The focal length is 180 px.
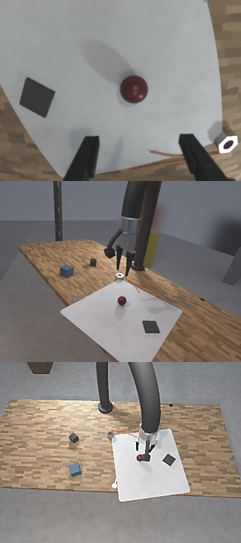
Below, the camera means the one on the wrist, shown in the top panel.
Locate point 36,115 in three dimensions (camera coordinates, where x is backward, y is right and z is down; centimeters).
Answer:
(-27.1, -14.2, 4.2)

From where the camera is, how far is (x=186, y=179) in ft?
1.112

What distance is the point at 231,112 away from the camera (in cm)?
26.7

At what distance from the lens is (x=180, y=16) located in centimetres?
20.6

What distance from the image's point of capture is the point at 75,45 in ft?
0.736

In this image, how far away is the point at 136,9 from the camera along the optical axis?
8.05 inches

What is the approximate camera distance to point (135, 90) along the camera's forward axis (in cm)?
21.0

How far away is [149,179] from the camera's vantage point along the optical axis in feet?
1.098

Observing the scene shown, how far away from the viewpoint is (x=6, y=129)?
11.38 inches

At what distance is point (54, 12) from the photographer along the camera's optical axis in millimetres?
205
